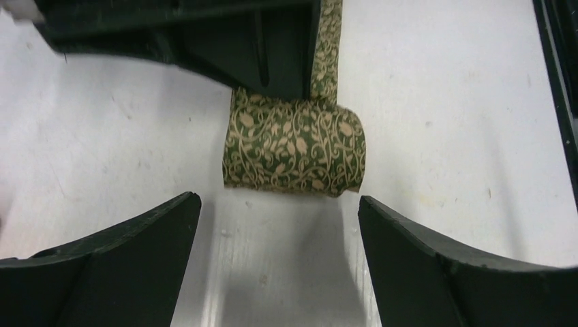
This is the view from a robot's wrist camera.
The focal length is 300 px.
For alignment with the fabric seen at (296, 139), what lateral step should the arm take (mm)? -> Something like 9 millimetres right.
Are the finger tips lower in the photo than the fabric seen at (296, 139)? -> Yes.
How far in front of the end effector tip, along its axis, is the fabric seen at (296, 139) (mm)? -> Something like 13 millimetres.
